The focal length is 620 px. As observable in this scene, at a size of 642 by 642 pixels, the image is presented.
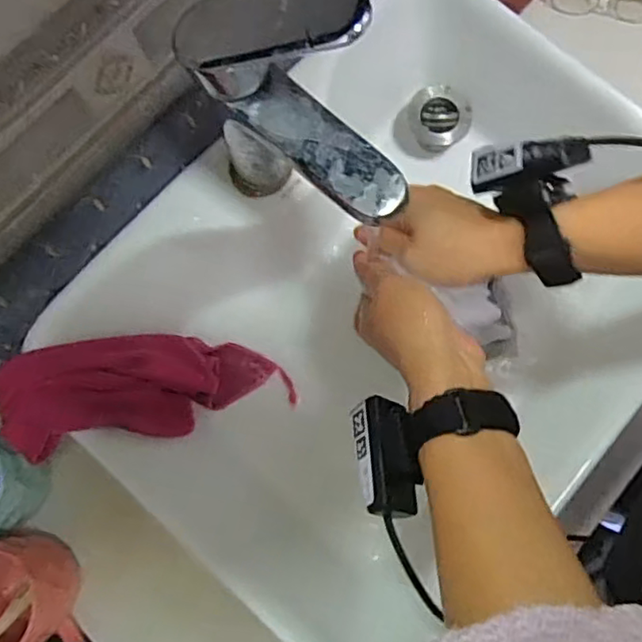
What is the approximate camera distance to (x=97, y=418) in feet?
1.477

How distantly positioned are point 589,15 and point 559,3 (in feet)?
0.113

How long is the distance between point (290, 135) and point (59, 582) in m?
0.382

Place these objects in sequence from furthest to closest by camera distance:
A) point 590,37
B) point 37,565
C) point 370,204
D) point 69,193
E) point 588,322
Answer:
point 590,37 → point 588,322 → point 37,565 → point 69,193 → point 370,204

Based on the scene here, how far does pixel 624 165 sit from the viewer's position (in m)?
0.517

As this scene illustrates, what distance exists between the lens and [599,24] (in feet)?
2.103

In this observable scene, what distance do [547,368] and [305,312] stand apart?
0.223 m

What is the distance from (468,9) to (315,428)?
378 mm

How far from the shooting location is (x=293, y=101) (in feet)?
1.147

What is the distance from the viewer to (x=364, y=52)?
0.548m

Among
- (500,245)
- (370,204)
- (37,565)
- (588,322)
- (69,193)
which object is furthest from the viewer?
(588,322)

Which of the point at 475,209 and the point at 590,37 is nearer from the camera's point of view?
the point at 475,209

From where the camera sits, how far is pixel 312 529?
50.4 cm

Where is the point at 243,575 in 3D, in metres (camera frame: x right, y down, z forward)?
(-0.053, 0.177, 0.442)

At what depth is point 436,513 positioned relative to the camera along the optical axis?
1.076 feet

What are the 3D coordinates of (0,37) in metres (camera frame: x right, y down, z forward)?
(-0.320, -0.284, 0.637)

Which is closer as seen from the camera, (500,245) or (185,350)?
(500,245)

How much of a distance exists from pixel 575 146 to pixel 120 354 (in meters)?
0.351

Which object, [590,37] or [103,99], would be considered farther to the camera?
[590,37]

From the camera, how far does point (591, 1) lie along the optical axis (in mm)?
634

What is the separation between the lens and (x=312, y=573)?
18.53 inches

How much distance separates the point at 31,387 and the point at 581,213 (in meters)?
0.372

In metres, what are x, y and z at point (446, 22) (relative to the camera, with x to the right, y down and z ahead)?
(0.108, -0.255, 0.519)
